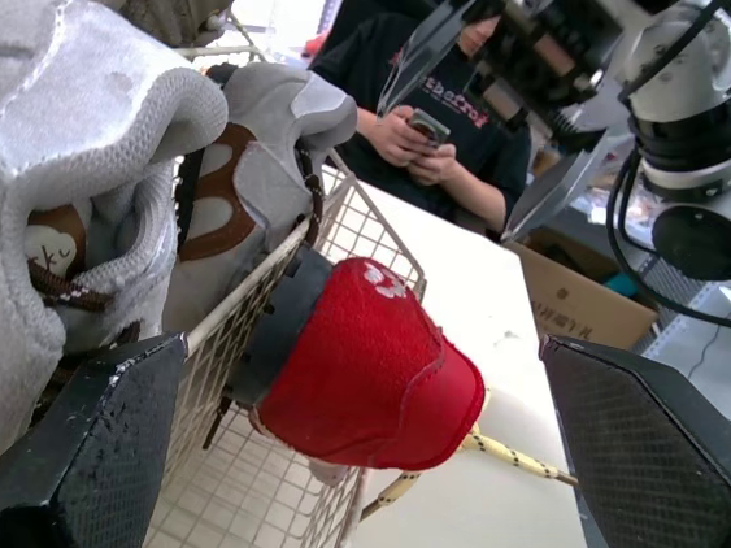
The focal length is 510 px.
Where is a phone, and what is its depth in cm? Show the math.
Pixel: (421, 120)
Opposite edges: (413, 114), (444, 140)
Apparent span = √((444 - 413)² + (140 - 114)²) = 40 px
Actual span ≈ 7.4 cm
Distance = focal length × actual span / apparent span = 510 × 7.4 / 40 = 94.3 cm
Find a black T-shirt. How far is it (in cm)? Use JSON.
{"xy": [487, 159], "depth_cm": 117.5}
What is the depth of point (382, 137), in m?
1.00
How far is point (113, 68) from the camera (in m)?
0.08
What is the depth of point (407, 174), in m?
1.06
